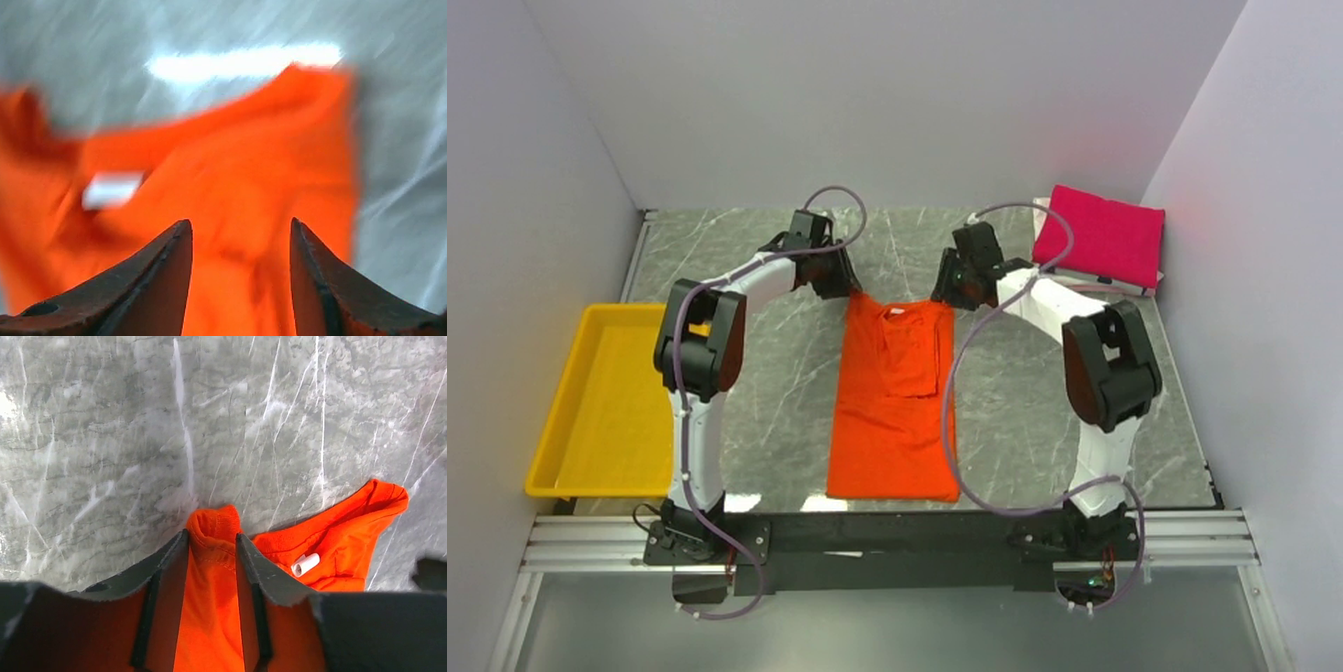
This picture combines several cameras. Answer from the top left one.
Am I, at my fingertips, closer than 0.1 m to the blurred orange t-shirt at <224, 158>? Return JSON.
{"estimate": true}
